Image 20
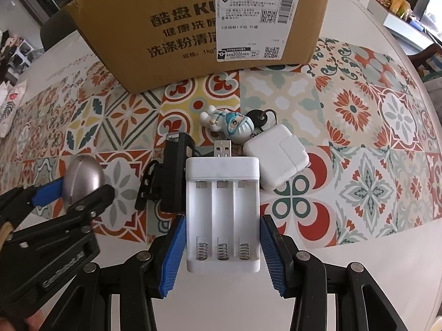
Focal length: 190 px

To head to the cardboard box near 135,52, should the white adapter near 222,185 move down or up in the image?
Up.
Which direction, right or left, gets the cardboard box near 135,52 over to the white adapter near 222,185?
Right.
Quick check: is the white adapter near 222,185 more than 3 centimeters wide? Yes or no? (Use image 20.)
Yes.
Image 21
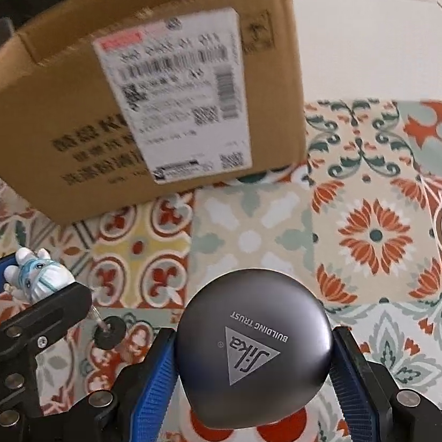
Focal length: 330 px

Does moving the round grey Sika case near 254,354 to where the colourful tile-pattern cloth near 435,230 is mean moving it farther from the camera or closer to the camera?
Farther.
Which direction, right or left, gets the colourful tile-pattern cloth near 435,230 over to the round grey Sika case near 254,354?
Left.
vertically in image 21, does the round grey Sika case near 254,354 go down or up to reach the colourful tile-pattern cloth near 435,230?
Up.
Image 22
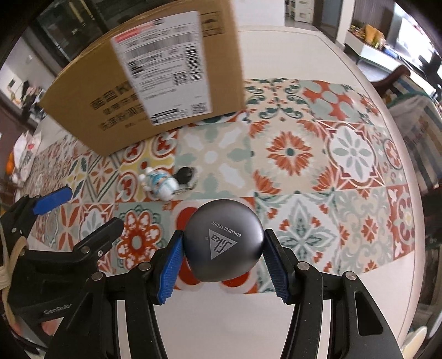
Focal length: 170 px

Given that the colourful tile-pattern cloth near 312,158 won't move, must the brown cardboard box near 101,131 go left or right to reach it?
Right.
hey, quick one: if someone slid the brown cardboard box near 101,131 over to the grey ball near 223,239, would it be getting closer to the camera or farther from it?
Closer.
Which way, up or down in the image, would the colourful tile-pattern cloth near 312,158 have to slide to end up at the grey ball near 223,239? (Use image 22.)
Down.
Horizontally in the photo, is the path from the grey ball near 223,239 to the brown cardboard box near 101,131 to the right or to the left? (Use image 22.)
Left.
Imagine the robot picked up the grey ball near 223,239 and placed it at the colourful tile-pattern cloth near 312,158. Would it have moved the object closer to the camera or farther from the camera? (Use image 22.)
Farther.
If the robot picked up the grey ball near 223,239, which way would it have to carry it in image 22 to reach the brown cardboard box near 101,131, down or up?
Up.
